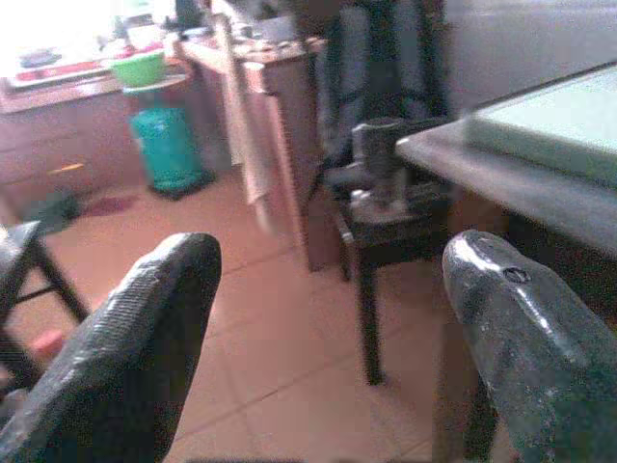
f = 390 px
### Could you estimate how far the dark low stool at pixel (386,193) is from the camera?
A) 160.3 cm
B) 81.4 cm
B)

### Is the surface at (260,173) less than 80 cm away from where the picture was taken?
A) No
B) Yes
A)

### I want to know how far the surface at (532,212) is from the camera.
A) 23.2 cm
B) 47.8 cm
A)

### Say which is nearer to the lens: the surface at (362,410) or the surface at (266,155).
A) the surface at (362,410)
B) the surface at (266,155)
A)

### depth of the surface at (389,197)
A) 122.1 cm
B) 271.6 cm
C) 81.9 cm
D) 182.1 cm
C)

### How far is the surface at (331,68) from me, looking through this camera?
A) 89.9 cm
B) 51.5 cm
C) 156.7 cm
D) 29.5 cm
A)

